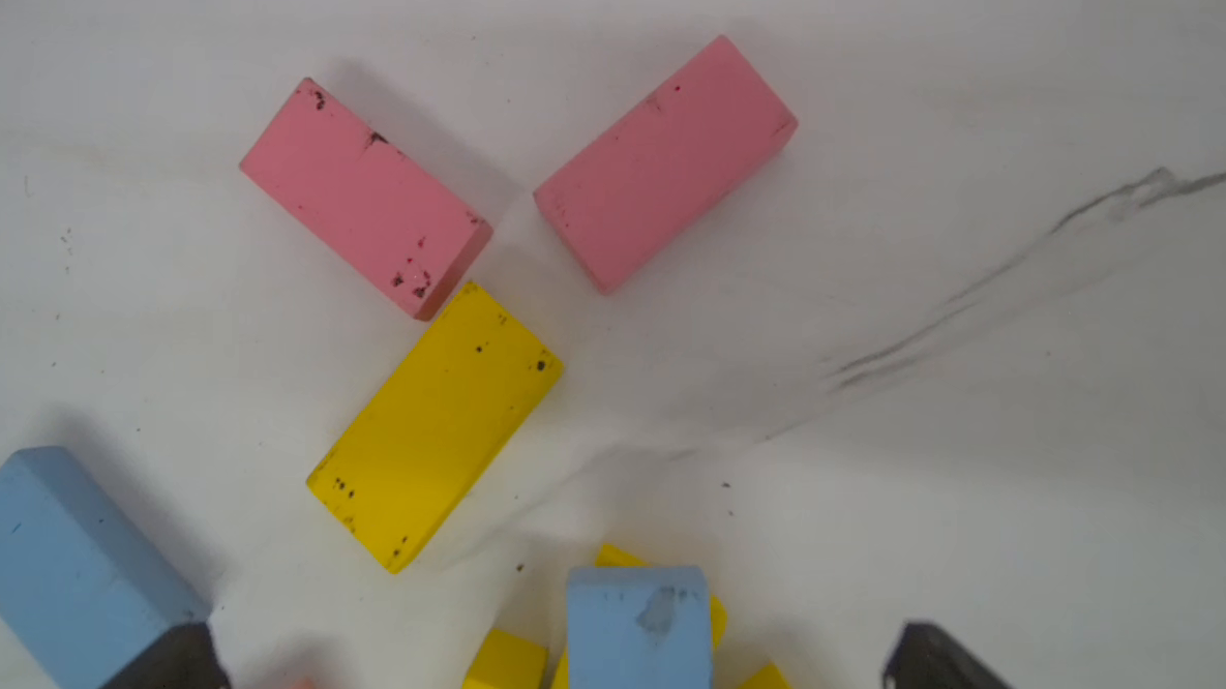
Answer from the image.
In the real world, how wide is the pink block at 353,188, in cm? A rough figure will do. 3
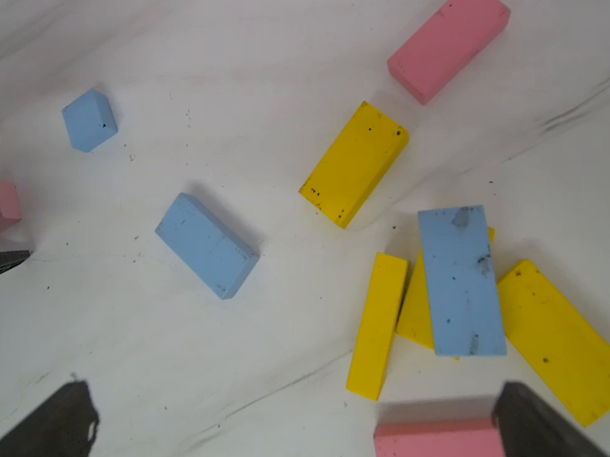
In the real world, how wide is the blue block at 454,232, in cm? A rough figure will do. 3
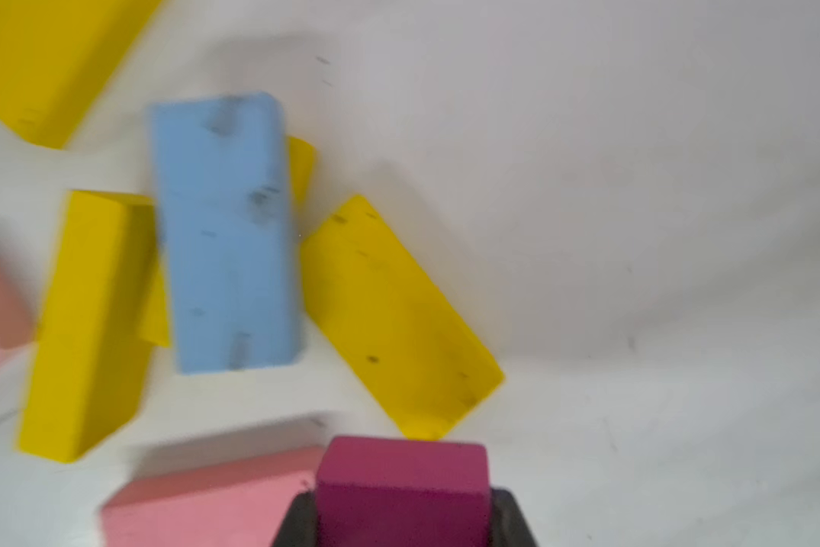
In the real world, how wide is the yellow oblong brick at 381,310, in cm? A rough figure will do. 3
